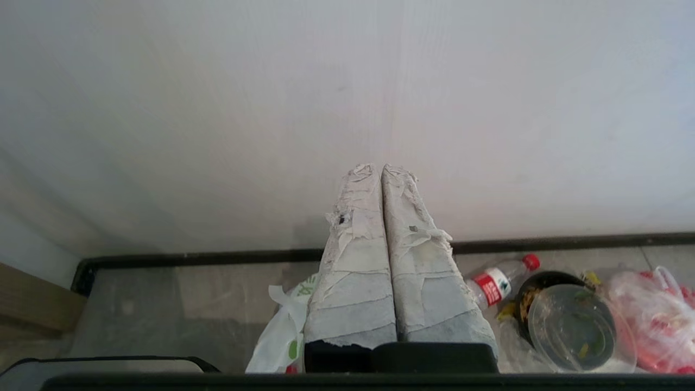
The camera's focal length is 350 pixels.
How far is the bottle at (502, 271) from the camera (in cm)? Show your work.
True size ≈ 5.4 cm
Edges: (498, 263), (511, 288)
Size in the image = sqrt((511 - 498)^2 + (288 - 263)^2) = 28 px
Depth = focal length * true size / size in the image = 350 * 5.4 / 28 = 67.5 cm
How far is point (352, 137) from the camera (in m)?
0.461
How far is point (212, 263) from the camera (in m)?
0.783
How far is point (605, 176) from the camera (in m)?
0.558
